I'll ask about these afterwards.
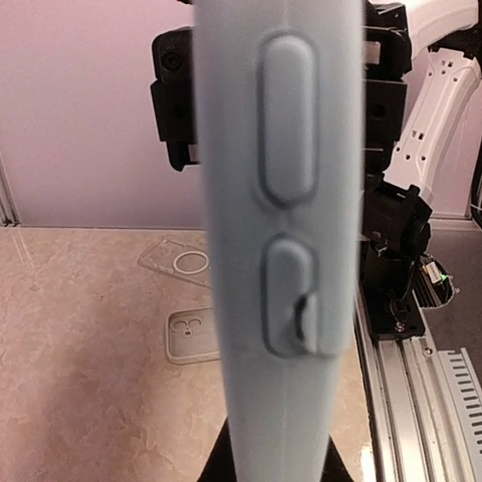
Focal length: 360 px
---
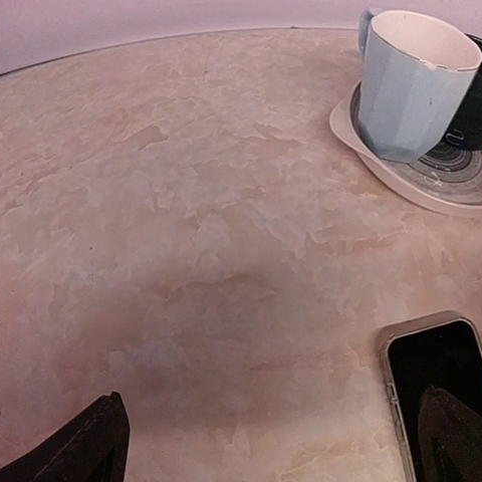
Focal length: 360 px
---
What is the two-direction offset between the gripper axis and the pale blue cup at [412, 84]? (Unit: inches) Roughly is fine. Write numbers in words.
Right by four inches / up by four inches

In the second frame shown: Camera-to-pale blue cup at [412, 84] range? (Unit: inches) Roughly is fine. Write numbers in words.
Eight inches

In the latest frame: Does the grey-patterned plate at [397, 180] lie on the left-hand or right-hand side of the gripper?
Right

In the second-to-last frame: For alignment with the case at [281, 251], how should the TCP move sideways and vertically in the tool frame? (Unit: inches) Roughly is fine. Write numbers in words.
Right by zero inches / up by three inches

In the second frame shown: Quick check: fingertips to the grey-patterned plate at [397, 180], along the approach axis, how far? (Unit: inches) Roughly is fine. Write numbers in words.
Eight inches

